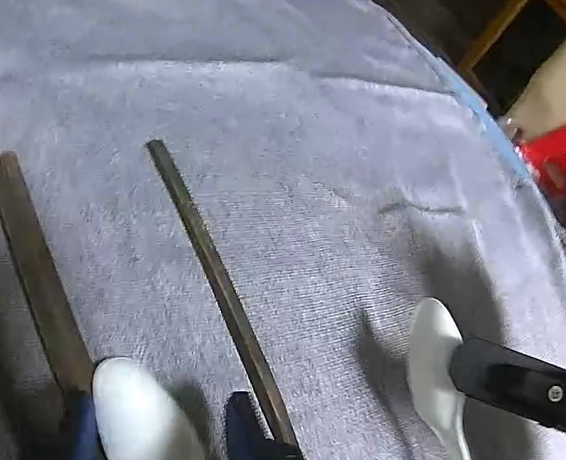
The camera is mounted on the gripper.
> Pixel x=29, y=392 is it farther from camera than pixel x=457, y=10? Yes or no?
No
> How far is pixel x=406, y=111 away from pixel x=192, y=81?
17.9 cm
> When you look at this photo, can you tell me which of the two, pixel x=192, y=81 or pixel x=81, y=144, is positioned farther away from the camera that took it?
Pixel x=192, y=81
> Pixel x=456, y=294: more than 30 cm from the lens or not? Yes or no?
No
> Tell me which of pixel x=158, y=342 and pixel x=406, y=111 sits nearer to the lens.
Pixel x=158, y=342
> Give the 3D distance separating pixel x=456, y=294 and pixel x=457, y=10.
299.9 cm
